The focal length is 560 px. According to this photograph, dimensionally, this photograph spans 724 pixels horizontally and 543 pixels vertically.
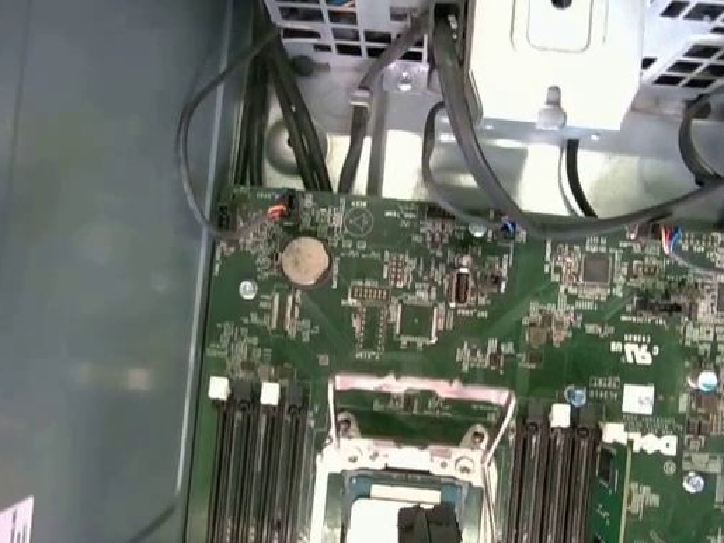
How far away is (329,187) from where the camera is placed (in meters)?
0.252

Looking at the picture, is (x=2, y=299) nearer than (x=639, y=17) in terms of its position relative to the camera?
Yes

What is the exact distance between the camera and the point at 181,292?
21.8 centimetres

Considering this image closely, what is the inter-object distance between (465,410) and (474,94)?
130mm

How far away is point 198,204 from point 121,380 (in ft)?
0.259

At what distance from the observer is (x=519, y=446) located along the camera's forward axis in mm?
224

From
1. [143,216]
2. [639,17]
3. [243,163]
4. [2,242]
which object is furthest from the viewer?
[243,163]

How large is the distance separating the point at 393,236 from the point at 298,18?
0.307ft

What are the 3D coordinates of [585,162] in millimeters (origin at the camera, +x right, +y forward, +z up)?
(101, 248, 49)

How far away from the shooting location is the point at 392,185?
9.94 inches

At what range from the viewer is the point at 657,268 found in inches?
9.02

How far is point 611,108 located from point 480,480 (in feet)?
0.493

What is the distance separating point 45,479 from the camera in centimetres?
13.9

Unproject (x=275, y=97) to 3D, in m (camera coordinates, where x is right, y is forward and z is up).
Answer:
(-0.039, 0.262, 0.080)

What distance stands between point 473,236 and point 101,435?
0.156 m

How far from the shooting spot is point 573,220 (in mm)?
233

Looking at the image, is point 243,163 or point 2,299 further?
point 243,163

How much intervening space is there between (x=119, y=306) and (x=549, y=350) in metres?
0.164

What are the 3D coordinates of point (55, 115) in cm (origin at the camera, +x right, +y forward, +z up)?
(-7.1, 13.4, 3.6)

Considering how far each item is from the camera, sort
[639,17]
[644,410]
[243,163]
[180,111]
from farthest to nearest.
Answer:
[243,163] → [644,410] → [180,111] → [639,17]

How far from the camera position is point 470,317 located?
0.763ft

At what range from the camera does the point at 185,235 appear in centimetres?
21.8

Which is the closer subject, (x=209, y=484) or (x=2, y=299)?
(x=2, y=299)
